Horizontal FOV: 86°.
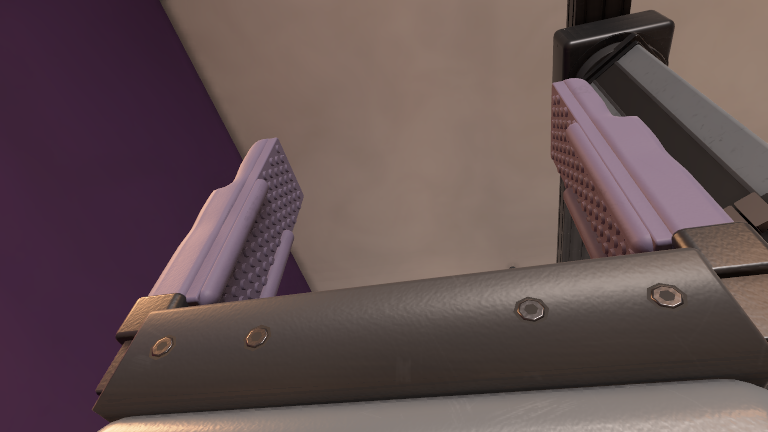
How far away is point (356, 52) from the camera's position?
58.23 inches

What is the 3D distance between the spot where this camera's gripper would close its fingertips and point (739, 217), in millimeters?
543

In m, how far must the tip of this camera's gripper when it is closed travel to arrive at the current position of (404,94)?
1.486

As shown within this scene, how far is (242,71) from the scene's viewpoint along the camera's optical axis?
5.068ft

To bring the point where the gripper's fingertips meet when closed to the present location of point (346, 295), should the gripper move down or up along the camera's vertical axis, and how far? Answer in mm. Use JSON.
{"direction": "down", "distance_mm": 39}

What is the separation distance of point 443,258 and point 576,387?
2.100 metres

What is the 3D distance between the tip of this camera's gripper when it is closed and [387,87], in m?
1.478

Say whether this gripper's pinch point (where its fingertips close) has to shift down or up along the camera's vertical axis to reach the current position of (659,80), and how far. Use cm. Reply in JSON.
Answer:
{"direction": "up", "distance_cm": 21.4}

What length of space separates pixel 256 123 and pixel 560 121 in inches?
66.58

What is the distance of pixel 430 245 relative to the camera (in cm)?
207.0

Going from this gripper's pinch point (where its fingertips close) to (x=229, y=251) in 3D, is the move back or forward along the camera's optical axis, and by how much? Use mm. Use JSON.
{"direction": "back", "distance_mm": 45}

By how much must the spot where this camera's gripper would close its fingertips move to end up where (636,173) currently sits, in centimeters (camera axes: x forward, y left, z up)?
(-6.1, -4.4, -1.6)

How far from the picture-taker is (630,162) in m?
0.094

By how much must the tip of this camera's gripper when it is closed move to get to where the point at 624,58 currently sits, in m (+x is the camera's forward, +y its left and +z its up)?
(0.689, -0.477, 0.294)

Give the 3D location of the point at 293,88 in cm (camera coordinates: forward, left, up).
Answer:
(157.8, 34.5, 48.5)

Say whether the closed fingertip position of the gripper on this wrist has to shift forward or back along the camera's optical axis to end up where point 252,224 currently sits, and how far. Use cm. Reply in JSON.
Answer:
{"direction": "back", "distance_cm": 3.3}

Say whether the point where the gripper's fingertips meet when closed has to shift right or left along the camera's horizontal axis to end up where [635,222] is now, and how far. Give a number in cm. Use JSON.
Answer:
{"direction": "right", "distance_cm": 3.9}

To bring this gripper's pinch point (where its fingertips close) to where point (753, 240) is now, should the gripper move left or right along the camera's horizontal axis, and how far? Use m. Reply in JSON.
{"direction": "right", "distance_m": 0.051}

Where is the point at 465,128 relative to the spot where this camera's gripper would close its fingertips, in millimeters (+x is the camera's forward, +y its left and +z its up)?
(1498, -314, 323)

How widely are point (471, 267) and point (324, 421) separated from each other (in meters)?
2.167
